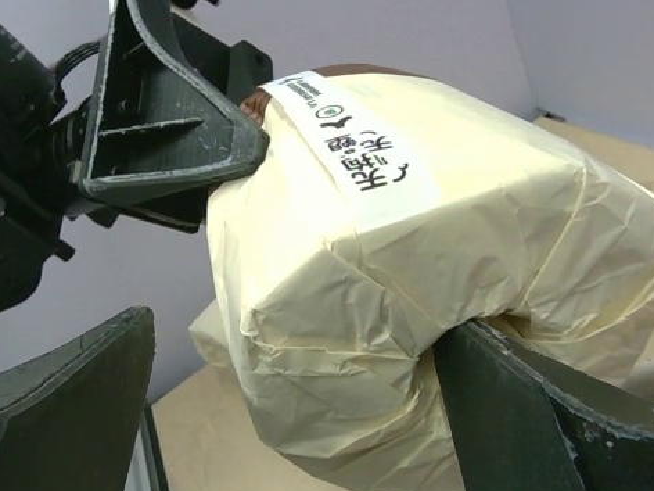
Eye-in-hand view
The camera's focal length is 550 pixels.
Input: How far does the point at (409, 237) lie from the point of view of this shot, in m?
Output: About 0.114 m from the camera.
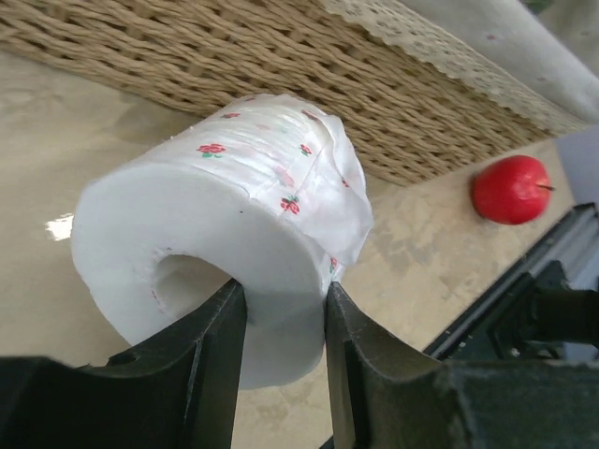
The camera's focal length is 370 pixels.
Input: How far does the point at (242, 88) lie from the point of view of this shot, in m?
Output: About 0.229 m from the camera.
